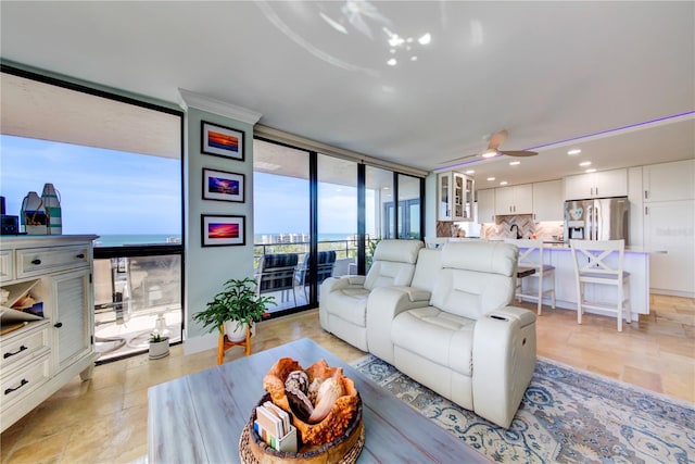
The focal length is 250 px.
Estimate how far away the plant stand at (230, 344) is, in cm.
223.2
